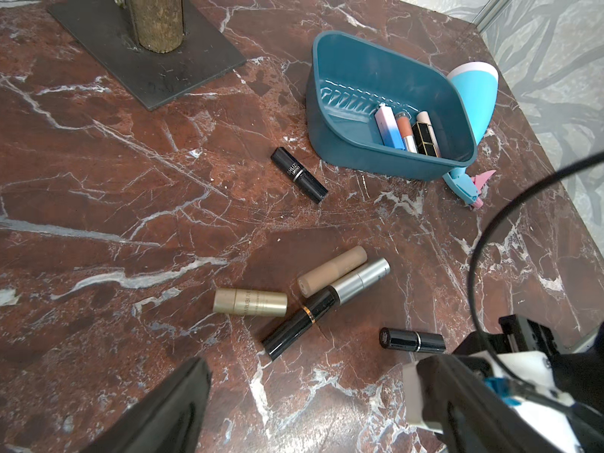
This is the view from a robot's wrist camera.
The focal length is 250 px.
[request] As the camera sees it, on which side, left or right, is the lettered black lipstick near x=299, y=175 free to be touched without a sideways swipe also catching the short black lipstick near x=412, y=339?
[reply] left
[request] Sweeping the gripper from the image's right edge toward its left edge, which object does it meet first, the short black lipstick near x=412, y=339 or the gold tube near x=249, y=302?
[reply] the short black lipstick
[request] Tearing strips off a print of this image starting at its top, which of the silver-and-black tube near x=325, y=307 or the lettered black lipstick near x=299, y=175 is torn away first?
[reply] the lettered black lipstick
